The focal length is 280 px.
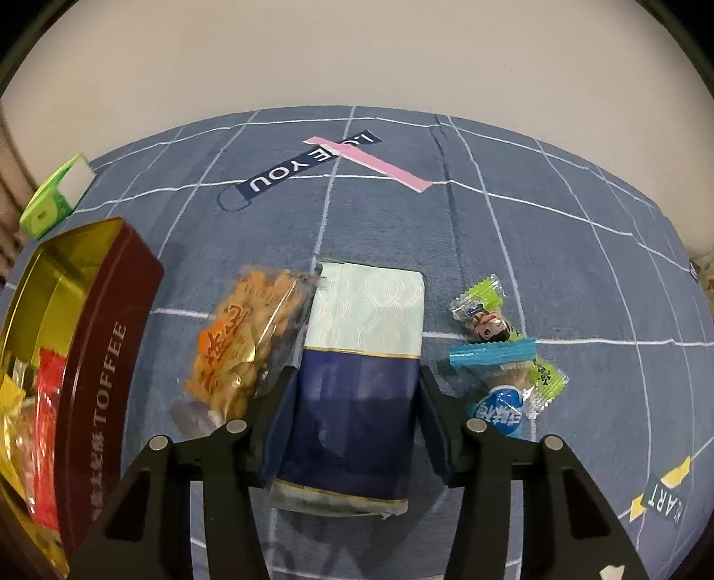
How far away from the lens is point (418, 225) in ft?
0.564

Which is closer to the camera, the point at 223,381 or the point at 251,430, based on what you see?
the point at 251,430

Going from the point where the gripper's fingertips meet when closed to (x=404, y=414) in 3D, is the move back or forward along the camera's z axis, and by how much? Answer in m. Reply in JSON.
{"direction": "back", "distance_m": 0.030}

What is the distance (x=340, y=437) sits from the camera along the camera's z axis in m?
0.096

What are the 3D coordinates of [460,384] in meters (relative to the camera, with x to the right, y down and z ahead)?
(0.051, 0.039, 0.123)

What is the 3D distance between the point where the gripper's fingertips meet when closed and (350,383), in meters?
0.023

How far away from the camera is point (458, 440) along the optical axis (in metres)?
0.070

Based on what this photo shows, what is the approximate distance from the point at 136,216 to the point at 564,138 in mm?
524

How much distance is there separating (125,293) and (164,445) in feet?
0.356

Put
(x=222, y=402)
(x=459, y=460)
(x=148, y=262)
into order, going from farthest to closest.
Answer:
1. (x=148, y=262)
2. (x=222, y=402)
3. (x=459, y=460)

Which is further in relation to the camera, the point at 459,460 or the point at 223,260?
the point at 223,260

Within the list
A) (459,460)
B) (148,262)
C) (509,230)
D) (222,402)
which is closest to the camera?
(459,460)

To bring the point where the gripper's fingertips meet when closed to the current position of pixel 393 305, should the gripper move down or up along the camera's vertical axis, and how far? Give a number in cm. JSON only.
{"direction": "up", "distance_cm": 3.6}

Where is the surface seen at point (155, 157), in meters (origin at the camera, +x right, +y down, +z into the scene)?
(-0.259, -0.189, 0.248)

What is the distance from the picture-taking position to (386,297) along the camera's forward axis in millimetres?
128

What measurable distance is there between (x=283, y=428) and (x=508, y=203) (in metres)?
0.219

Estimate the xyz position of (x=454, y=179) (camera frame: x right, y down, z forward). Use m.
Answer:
(0.080, -0.101, 0.199)

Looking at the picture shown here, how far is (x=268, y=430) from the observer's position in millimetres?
75

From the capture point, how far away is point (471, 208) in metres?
0.183

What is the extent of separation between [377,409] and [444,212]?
0.141 meters

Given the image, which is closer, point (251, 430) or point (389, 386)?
point (251, 430)

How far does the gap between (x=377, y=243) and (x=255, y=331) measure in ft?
0.294

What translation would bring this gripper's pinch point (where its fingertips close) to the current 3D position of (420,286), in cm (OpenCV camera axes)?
(3.0, -4.5, 0.3)

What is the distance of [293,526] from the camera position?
90 millimetres

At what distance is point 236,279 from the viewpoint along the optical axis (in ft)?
0.500

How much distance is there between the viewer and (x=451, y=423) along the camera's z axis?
0.078 meters

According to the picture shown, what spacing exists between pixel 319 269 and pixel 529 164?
254 mm
